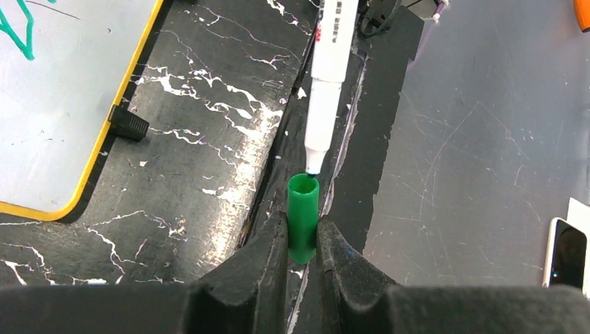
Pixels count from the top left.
How distant is pixel (x=421, y=82) from pixel (x=556, y=4), in centimeters? 37.7
Kindly provide the distance between pixel (x=408, y=201) and pixel (x=176, y=93). Give it in centimeters. 26.5
What is the distance between the camera and pixel (x=580, y=183), in centimeters? 53.9
What is the direct line distance between pixel (x=350, y=122) and pixel (x=94, y=131), in centimeters? 23.9
Please tell me the depth of pixel (x=556, y=4) as seen from the camera. Give it in centimeters. 59.4
What margin of depth does pixel (x=421, y=82) have over pixel (x=176, y=93), in centimeters? 11.8
